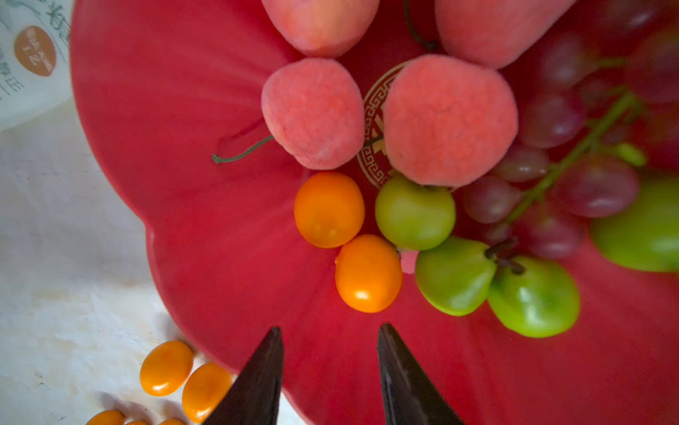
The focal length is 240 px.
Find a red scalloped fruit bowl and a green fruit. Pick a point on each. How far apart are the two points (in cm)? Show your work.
Red scalloped fruit bowl: pixel (173, 64), depth ≈ 9.5 cm
Green fruit: pixel (534, 300), depth ≈ 8.7 cm
Offset in the image plane ≈ 16.1 cm
Depth offset = 9.5 - 8.7 = 0.8 cm
Total distance = sqrt(offset in the image plane^2 + depth offset^2) = sqrt(16.1^2 + 0.8^2) = 16.1 cm
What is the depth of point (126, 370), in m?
0.219
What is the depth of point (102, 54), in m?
0.085
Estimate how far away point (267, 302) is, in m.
0.119
